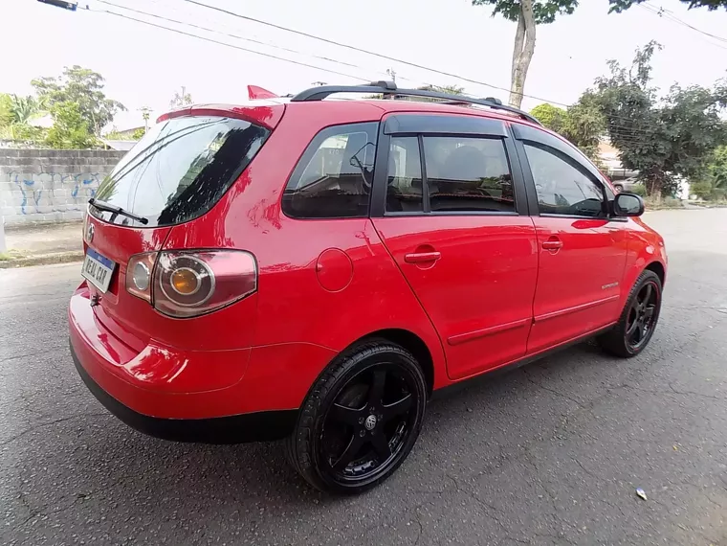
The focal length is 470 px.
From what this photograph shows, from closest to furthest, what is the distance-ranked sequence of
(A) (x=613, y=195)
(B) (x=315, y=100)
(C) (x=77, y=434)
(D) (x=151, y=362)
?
(D) (x=151, y=362)
(B) (x=315, y=100)
(C) (x=77, y=434)
(A) (x=613, y=195)

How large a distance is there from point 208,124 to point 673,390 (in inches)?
140

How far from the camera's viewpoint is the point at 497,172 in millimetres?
2629

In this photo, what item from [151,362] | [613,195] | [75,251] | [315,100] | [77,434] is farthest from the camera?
[75,251]

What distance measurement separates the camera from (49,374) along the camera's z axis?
10.4ft

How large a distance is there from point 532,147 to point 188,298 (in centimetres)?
219

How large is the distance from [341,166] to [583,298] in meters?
2.05

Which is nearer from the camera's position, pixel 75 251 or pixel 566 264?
pixel 566 264

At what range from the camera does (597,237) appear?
10.3 feet

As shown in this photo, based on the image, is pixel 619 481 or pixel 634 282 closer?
pixel 619 481

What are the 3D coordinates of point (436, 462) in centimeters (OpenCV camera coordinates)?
(38, 98, 244)

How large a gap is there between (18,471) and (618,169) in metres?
32.5

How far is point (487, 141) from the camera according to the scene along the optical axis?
2609 millimetres

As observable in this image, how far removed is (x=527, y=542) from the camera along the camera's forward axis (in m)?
1.94

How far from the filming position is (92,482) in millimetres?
2150

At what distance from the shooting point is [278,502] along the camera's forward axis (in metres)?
2.09

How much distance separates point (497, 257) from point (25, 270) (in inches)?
264

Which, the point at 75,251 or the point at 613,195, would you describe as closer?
the point at 613,195

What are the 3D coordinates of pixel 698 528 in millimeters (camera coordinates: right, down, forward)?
(1478, 1124, 2070)

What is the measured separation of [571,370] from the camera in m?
3.67

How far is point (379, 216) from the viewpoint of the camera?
205 centimetres

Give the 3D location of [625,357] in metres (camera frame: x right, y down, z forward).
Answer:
(2.16, 0.70, 3.88)

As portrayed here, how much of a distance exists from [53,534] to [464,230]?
2183 mm
